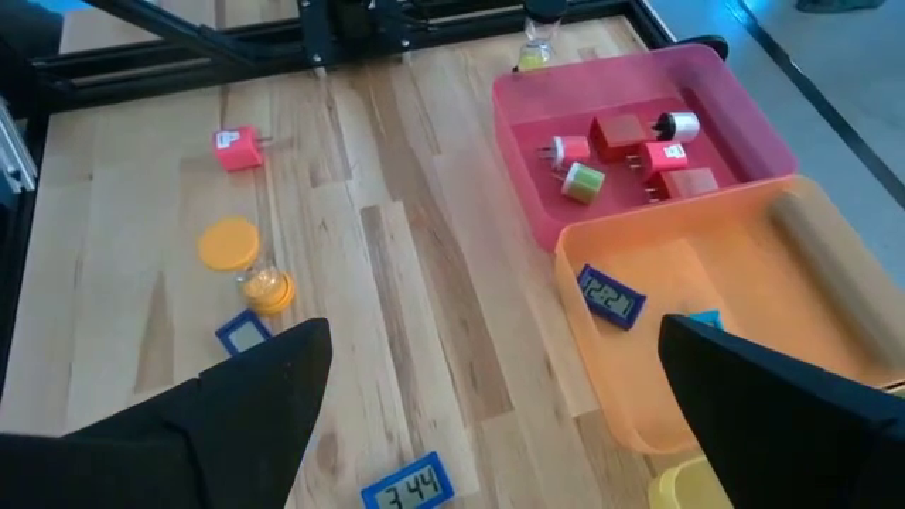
### Would the blue clock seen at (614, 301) survive a crop that discards everything to the left of the gripper?
yes

### Would a gripper moving from the yellow sand timer to the blue clock need to go rightward in the frame?
yes

### Which side of the yellow sand timer do I nudge, left or right, so it ends up farther from the middle of the image?
right

